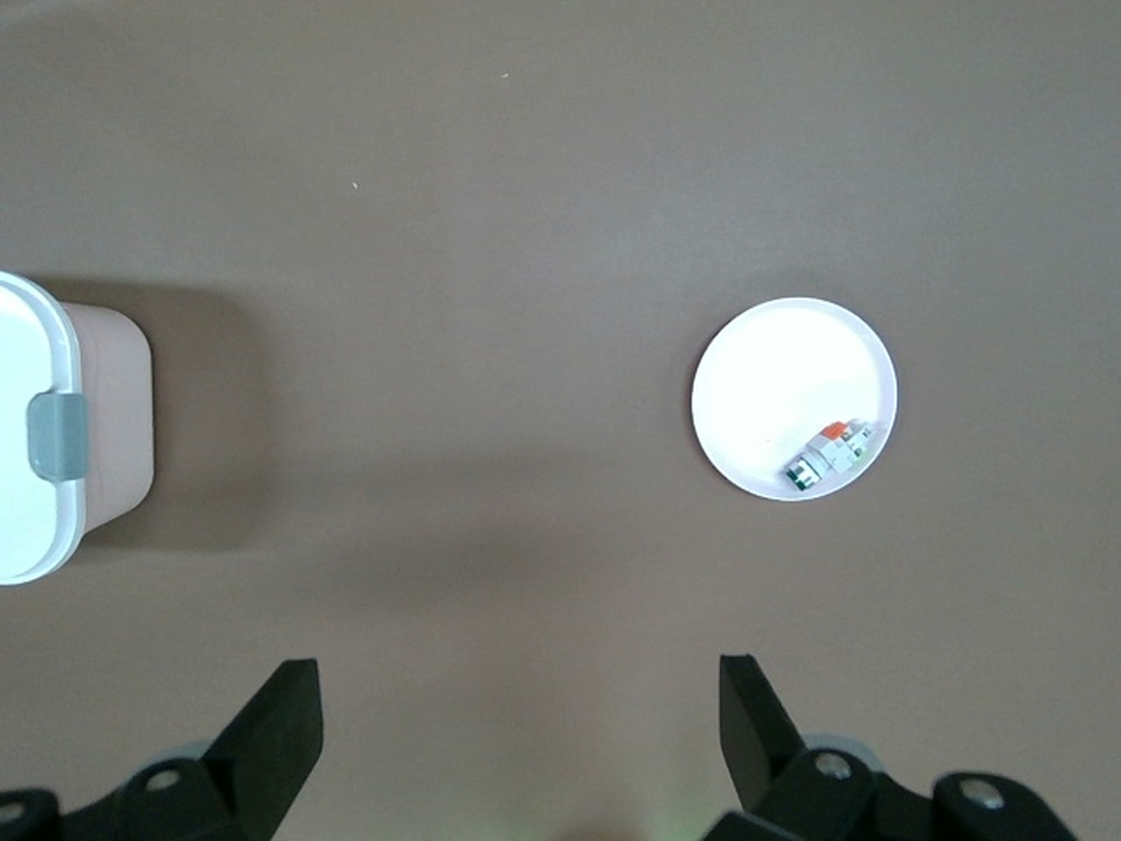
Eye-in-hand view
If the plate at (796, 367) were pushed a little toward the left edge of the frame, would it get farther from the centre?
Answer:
no
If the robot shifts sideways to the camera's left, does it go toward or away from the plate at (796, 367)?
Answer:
away from
